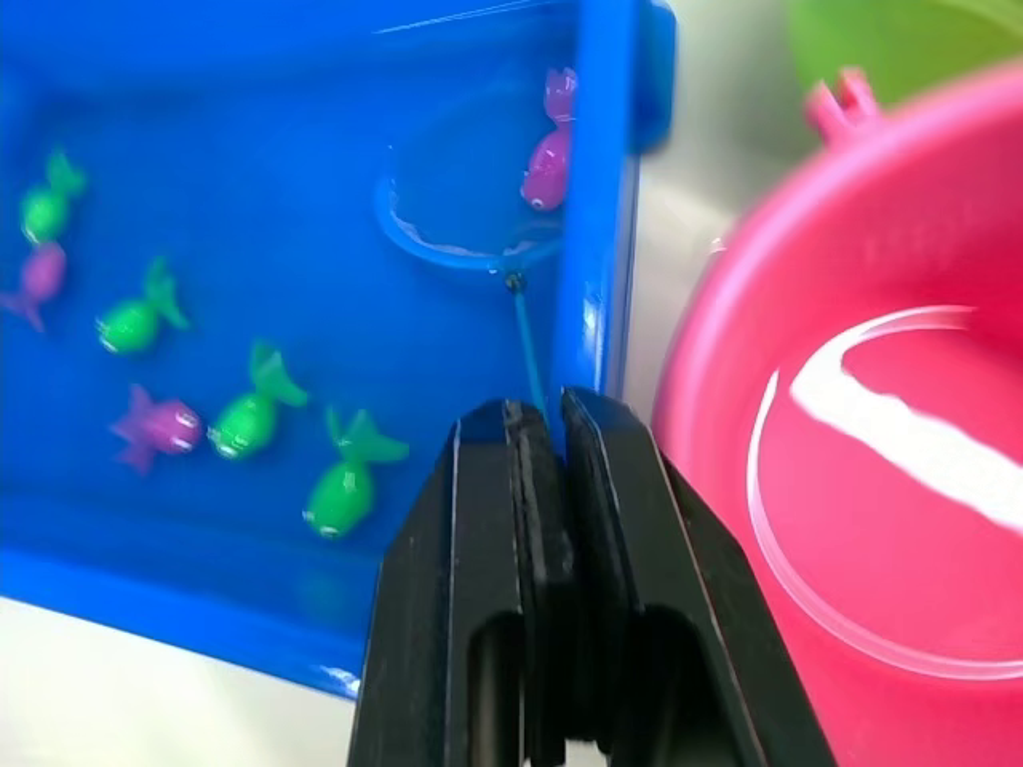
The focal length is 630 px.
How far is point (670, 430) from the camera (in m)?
0.098
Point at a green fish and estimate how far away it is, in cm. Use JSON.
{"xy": [342, 496], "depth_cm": 16.2}
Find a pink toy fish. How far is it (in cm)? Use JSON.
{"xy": [168, 427], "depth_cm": 19.2}
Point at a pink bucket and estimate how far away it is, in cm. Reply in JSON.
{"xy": [839, 403], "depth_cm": 15.3}
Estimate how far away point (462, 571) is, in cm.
5.7
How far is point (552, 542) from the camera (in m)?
0.062
